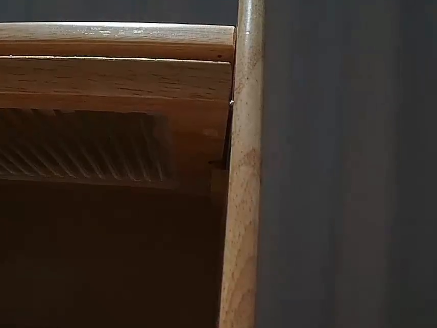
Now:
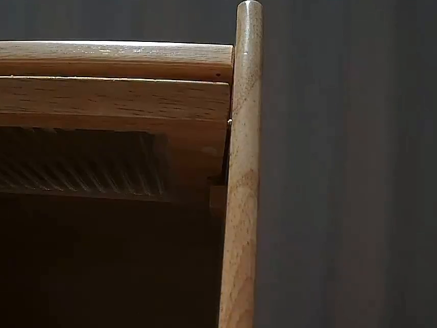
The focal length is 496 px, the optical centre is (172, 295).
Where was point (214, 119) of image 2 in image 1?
[216, 99]
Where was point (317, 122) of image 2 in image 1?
[318, 114]
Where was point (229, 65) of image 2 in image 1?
[231, 46]
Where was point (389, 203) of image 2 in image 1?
[390, 195]
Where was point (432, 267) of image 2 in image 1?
[433, 259]
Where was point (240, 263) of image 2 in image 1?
[242, 243]
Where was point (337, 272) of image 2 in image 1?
[338, 264]
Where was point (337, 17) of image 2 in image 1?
[339, 8]
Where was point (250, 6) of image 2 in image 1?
out of view
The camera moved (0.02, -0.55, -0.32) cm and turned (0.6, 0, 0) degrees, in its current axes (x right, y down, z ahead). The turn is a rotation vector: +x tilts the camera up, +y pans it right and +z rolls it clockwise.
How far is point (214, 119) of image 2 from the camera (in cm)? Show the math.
Match in image 1: (216, 99)
Lens distortion: small
Corrected for the turn = (216, 99) rotated by (-0.6, 0, 0) degrees = (216, 105)
Shift in y = 105 − 119 = -14 px
Pixels from centre = 105 − 295 = -190 px
Depth = (focal length × move down − pixels from centre × move ahead) / shift = (496 × (-0.55) − (-190) × (-0.32)) / (-14) = (-272.8 − 60.8) / (-14) = -333.6 / (-14) = 23.8 cm
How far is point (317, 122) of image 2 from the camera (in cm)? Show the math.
Match in image 1: (318, 114)
Lens distortion: too large to triangulate
Depth ≈ 105.4 cm
